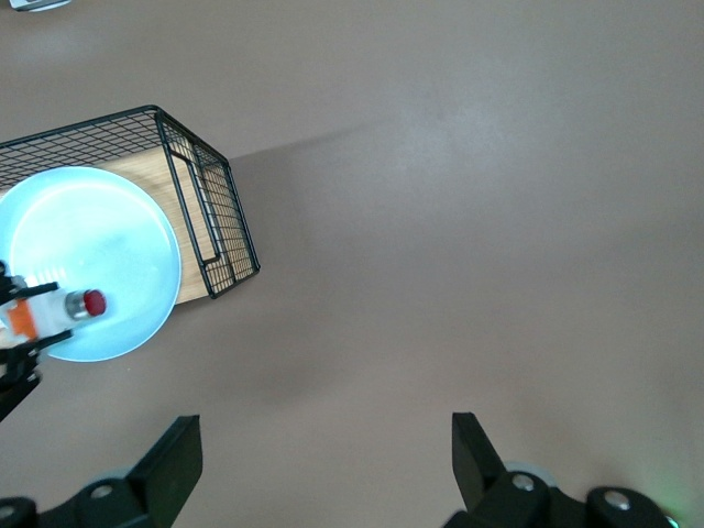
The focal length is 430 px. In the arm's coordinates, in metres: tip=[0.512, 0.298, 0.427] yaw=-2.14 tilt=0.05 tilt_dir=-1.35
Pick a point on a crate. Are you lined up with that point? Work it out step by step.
Crate: pixel (209, 220)
Where the gripper would land: (334, 282)
Error right in the picture ≈ -0.113 m
Error up in the picture ≈ 0.083 m
Picture right, in the arm's axes = (cos(yaw), sin(yaw)) = (cos(-2.14), sin(-2.14)) = (-0.539, -0.842)
Picture up, in the arm's axes = (-sin(yaw), cos(yaw)) = (0.842, -0.539)
Move = error right × picture right + error up × picture up = -0.113 × (-0.539, -0.842) + 0.083 × (0.842, -0.539) = (0.131, 0.050) m
Goal = tip + move = (0.512, 0.298) + (0.131, 0.050) = (0.643, 0.348) m
Distance to move = √(0.131² + 0.050²) = 0.140 m
Lined up (within 0.02 m)? 0.140 ≥ 0.02, so no
